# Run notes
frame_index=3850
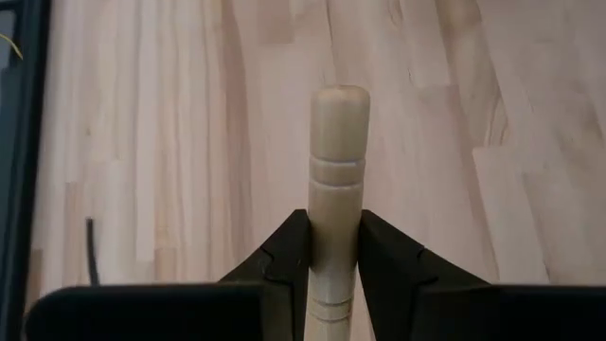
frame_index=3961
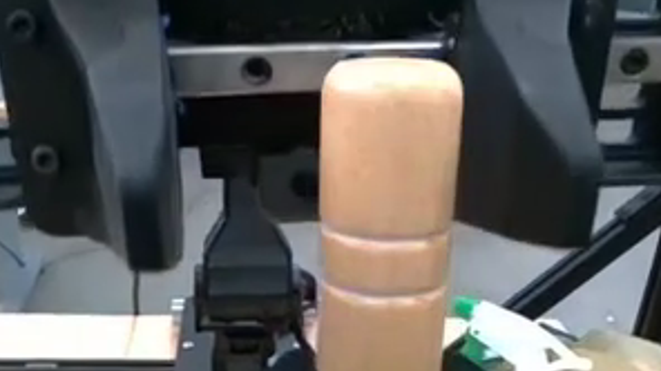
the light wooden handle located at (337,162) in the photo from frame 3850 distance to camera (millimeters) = 87
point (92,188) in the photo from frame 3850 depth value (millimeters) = 373
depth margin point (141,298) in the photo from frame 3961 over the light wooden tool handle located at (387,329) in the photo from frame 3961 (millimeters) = 2366
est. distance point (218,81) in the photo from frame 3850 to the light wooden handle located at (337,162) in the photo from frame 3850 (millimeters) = 341
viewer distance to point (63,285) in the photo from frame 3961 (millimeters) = 2466
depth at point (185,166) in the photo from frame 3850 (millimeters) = 367
